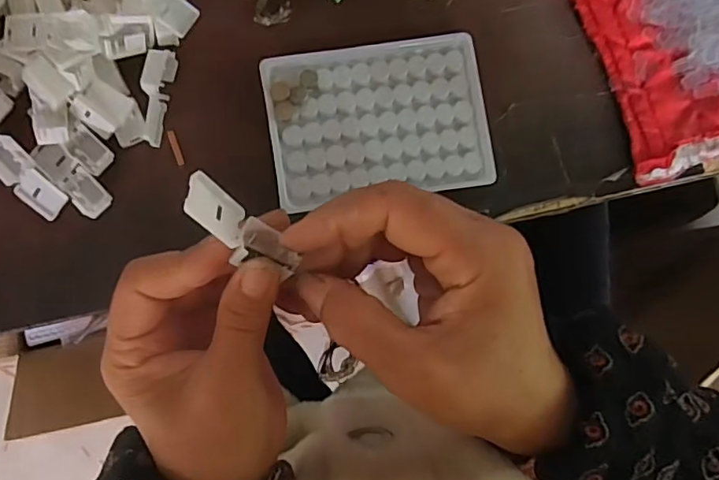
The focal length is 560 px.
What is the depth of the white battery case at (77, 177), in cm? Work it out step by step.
Edge pixels: (37, 146), (102, 213)
Actual size ≈ 5.5 cm
Size in the image = √((102 - 37)² + (213 - 146)²) = 93 px
Distance from the camera = focal length · actual size / size in the image = 560 · 5.5 / 93 = 33.1 cm
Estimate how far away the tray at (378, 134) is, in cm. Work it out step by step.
Edge pixels: (269, 134), (484, 102)
Actual size ≈ 13.2 cm
Size in the image = √((484 - 269)² + (134 - 102)²) = 217 px
Distance from the camera = focal length · actual size / size in the image = 560 · 13.2 / 217 = 34.1 cm
